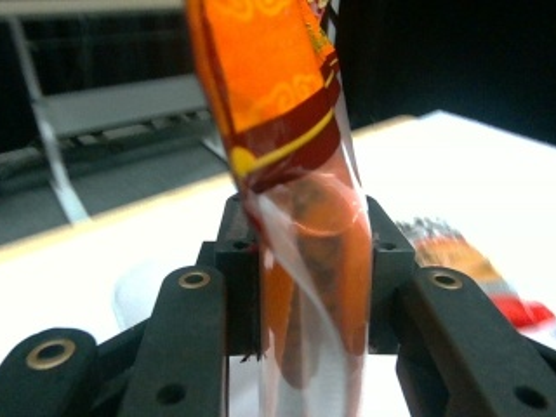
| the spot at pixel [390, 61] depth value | 1362 millimeters |
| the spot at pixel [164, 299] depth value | 67 millimeters |
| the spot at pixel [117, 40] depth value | 1512 millimeters |
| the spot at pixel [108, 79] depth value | 1558 millimeters |
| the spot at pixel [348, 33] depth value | 1440 millimeters |
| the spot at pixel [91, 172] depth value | 1638 millimeters |
